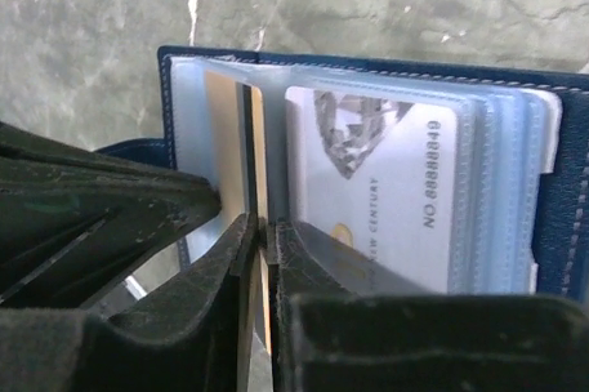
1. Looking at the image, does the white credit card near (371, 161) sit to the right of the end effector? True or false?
true
